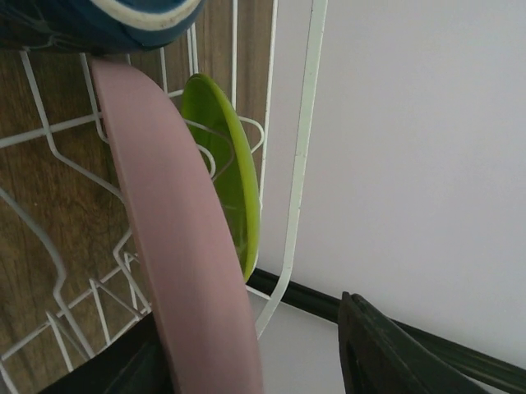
Which vertical direction in the image is the dark blue mug from the rack at (121, 260)? Answer up or down.
Answer:
up
Going by the photo, to move the dark blue mug to where the pink plate at (182, 234) is, would you go right or left?
Answer:
right
Does sliding the dark blue mug across to the rack at (121, 260) bring it closer to the camera or take it farther from the camera?
Answer:
farther
In which vertical direction, as seen in the image, should the gripper move to get closer to the pink plate at (182, 234)?
Answer:
up
Is the rack at (121, 260) positioned right of where the gripper is? Return a boolean.
Answer:
False
